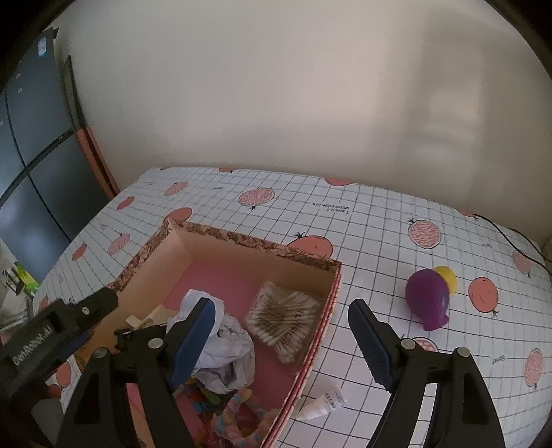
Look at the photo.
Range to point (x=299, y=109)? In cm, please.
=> About 38.3 centimetres.
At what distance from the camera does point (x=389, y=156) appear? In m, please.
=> About 0.374 metres.
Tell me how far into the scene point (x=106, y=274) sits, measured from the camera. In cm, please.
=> About 31.9 centimetres.
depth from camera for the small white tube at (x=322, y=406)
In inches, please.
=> About 5.8 inches.
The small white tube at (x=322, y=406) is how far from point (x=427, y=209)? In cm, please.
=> About 37.7 centimetres.
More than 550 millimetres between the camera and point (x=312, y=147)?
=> No.
